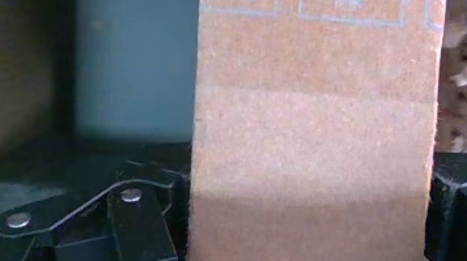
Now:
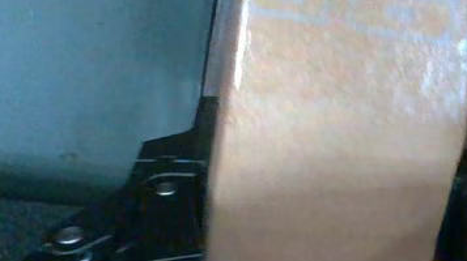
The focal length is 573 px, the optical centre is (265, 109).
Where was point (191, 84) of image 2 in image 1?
hidden
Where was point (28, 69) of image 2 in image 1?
[177, 85]
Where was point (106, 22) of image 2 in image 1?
hidden
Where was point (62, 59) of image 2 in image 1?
[195, 79]
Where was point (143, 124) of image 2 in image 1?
hidden
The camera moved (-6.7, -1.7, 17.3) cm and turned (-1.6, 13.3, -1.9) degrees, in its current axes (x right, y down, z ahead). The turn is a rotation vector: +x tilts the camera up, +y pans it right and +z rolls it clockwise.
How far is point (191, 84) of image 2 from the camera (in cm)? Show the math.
Same point in image 1: hidden, so can't triangulate
Depth by eye ≈ 28.1 cm
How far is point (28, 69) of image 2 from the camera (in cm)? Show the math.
Same point in image 1: (177, 85)
Lens distortion: small
With the camera's turn undone = (177, 85) rotated by (1.6, -13.3, 1.9) degrees = (34, 61)
Shift in y = 61 - 69 = -8 px, too small to triangulate
Depth by eye ≈ 26.4 cm
